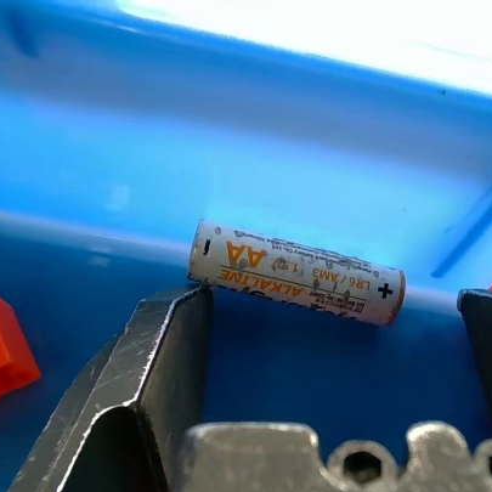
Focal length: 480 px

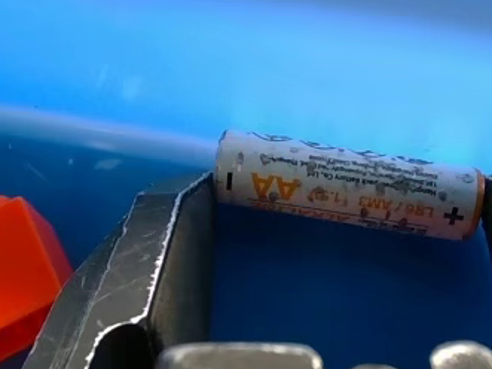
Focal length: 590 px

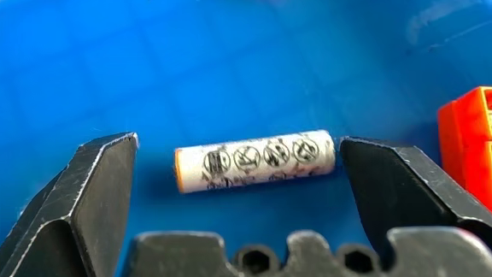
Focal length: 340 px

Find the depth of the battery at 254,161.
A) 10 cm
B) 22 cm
A) 10 cm
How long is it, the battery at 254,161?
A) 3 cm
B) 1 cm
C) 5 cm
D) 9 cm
C) 5 cm
